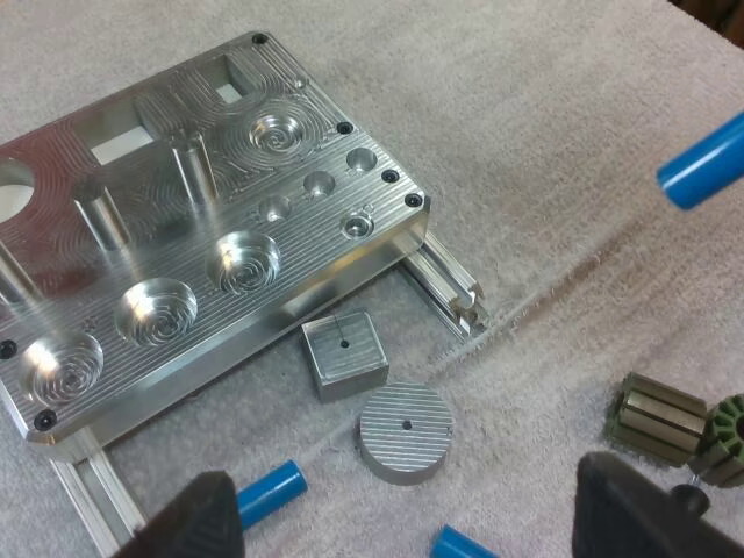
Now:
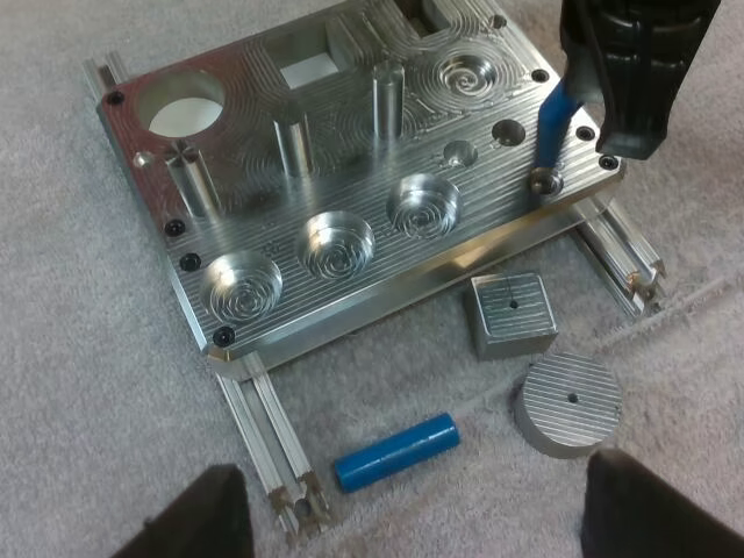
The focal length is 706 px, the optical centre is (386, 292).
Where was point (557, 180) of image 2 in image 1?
[368, 222]
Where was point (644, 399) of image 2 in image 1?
[479, 415]
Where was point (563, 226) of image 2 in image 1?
[386, 263]
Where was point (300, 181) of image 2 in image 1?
[117, 253]
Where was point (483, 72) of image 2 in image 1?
[291, 130]
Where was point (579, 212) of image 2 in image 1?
[399, 248]
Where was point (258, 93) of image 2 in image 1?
[69, 173]
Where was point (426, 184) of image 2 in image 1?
[243, 241]
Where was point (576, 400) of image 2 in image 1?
[409, 427]
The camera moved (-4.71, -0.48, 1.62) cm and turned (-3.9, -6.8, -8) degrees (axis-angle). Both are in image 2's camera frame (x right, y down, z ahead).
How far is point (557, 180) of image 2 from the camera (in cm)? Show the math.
In image 1: (368, 222)
Lens distortion: small
Without the rotation = (368, 222) rotated by (3.9, 6.8, 8) degrees = (465, 177)
Shift in x = 465 - 557 = -92 px
Pixels from centre = 465 - 386 = 79 px
Depth = (focal length * move right - pixels from centre * move ahead) / shift = (706 * (-4.71) - 79 * 1.62) / (-92) = (-3325.26 - 127.98) / (-92) = -3453.24 / (-92) = 37.5 cm
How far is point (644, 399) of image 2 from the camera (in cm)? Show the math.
In image 1: (479, 415)
Lens distortion: small
Without the rotation = (479, 415) rotated by (3.9, 6.8, 8) degrees = (549, 386)
Shift in x = 549 - 644 = -95 px
Pixels from centre = 549 - 386 = 163 px
Depth = (focal length * move right - pixels from centre * move ahead) / shift = (706 * (-4.71) - 163 * 1.62) / (-95) = (-3325.26 - 264.06) / (-95) = -3589.32 / (-95) = 37.8 cm
